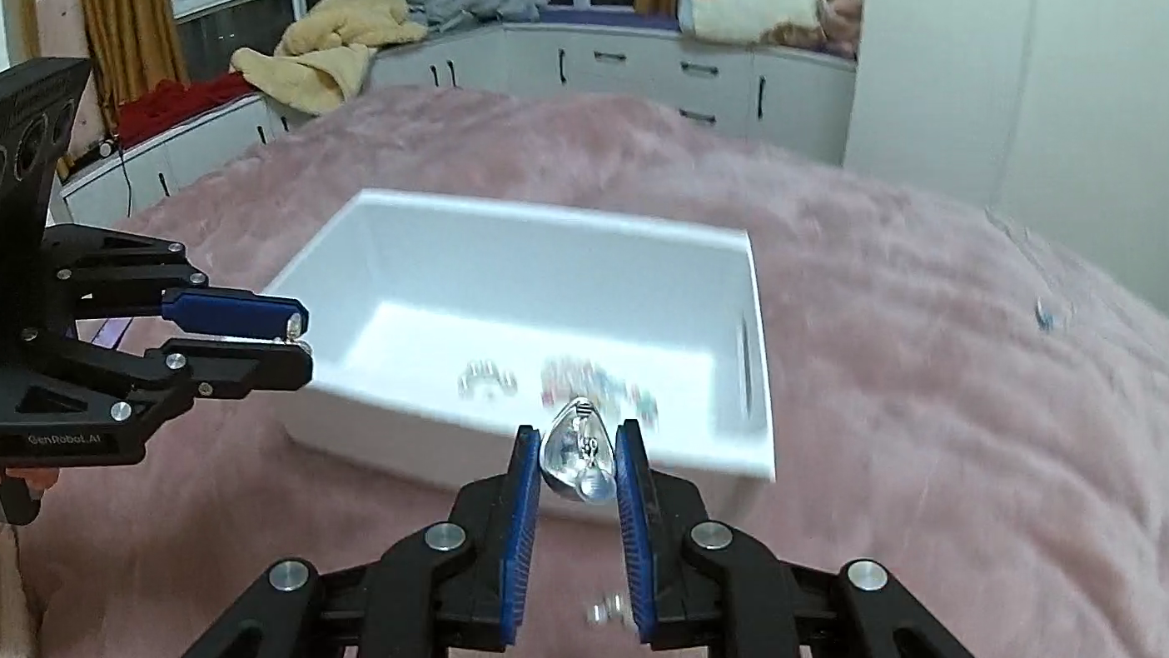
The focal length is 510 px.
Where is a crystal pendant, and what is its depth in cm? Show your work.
Position in the image: (578, 461)
Endpoints: (541, 452), (612, 449)
Apparent size = sqrt((612 - 541)^2 + (452 - 449)^2) = 71 px
True size ≈ 1.6 cm
Depth = focal length * true size / apparent size = 510 * 1.6 / 71 = 11.5 cm
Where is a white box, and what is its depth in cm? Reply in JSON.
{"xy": [411, 289], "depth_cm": 40.0}
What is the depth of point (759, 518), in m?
0.27
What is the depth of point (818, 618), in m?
0.06
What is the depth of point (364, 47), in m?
1.43
